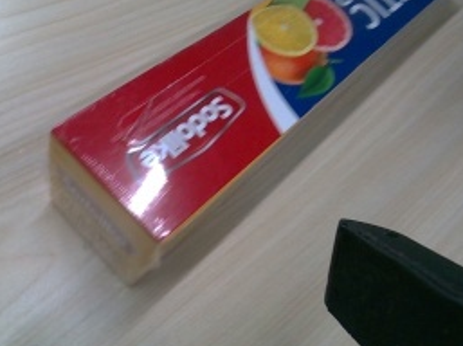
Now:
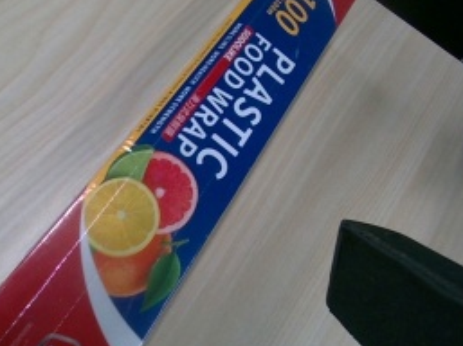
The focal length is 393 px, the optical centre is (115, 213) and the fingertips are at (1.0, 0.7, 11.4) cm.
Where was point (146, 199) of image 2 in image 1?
[306, 23]
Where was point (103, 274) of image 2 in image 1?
[267, 62]
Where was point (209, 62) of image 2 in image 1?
out of view
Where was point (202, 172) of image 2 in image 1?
[355, 20]
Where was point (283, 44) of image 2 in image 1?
out of view
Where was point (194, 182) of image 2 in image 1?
[348, 23]
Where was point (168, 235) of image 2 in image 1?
[323, 52]
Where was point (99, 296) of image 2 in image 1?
[263, 76]
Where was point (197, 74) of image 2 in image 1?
out of view
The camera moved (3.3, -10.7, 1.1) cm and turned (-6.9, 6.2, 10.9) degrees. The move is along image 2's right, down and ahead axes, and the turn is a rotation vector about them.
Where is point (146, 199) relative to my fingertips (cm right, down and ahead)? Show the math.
In image 1: (306, 23)
Lens distortion: small
Corrected for the turn = (306, 23) rotated by (6.9, -6.2, -10.9) degrees = (224, -60)
Parallax in y = -60 - 199 = -259 px
Pixels from centre = -60 - 213 = -273 px
Depth = (focal length · move down - pixels from centre · move ahead) / parallax = (393 · (-10.7) - (-273) · 1.1) / (-259) = (-4205.1 - (-300.3)) / (-259) = -3904.8 / (-259) = 15.1 cm
Right of the camera = (x - centre x) · depth / focal length = (146 - 115) · 15.1 / 393 = 1.2 cm
Down from the camera = (y - centre y) · depth / focal length = (199 - 213) · 15.1 / 393 = -0.5 cm
Offset = (right, down, depth) - fingertips = (1.2, -0.5, 15.1) - (1.0, 0.7, 11.4) = (0.2, -1.2, 3.7) cm
If I closed now, would that point be between the fingertips? no
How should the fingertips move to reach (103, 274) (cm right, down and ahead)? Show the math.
In image 1: (267, 62)
Lens distortion: small
Corrected for the turn = (267, 62) rotated by (6.9, -6.2, -10.9) degrees = (191, -12)
Parallax in y = -12 - 274 = -286 px
Pixels from centre = -12 - 213 = -225 px
Depth = (focal length · move down - pixels from centre · move ahead) / parallax = (393 · (-10.7) - (-225) · 1.1) / (-286) = (-4205.1 - (-247.5)) / (-286) = -3957.6 / (-286) = 13.8 cm
Right of the camera = (x - centre x) · depth / focal length = (103 - 115) · 13.8 / 393 = -0.4 cm
Down from the camera = (y - centre y) · depth / focal length = (274 - 213) · 13.8 / 393 = 2.1 cm
Offset = (right, down, depth) - fingertips = (-0.4, 2.1, 13.8) - (1.0, 0.7, 11.4) = (-1.4, 1.4, 2.4) cm
If I closed now, would that point be between the fingertips? no
